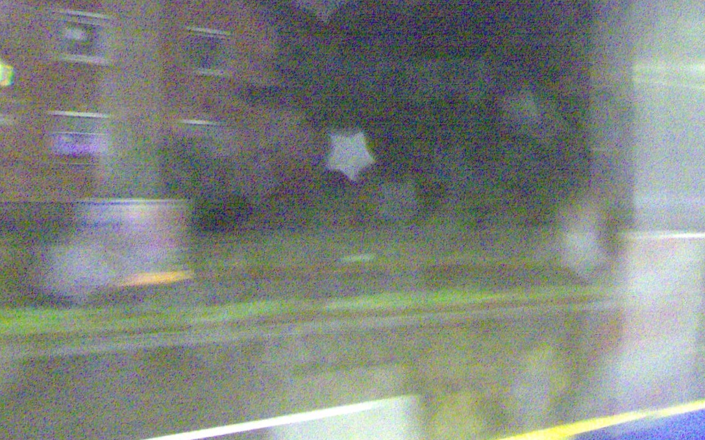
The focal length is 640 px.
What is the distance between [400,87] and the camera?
13.6 metres

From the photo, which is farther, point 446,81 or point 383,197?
point 383,197

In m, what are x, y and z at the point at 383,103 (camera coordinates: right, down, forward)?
(0.67, -2.34, 13.38)

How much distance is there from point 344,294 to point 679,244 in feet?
18.2

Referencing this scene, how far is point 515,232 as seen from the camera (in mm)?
12132

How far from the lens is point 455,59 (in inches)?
559

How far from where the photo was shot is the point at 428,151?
45.9 ft

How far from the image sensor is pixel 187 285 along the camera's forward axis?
9.79m

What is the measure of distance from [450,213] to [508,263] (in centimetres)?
201

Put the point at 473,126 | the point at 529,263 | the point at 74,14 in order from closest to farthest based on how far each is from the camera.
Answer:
1. the point at 529,263
2. the point at 473,126
3. the point at 74,14

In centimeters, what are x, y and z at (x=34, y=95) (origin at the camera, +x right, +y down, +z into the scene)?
(-864, -336, 1933)

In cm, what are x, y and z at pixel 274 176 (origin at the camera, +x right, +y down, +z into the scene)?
(-246, -139, 2186)

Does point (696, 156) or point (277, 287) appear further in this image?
point (277, 287)

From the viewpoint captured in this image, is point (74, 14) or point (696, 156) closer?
point (696, 156)

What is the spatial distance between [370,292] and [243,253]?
3364mm

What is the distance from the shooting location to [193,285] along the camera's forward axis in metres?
9.84

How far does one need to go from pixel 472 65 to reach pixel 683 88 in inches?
442

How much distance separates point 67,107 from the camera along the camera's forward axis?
64.5 ft

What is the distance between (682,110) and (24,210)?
19.5m

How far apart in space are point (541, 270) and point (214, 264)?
17.7ft

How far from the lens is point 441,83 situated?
45.6ft

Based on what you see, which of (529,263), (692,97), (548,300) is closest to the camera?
(692,97)

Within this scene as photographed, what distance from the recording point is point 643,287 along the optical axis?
3276mm
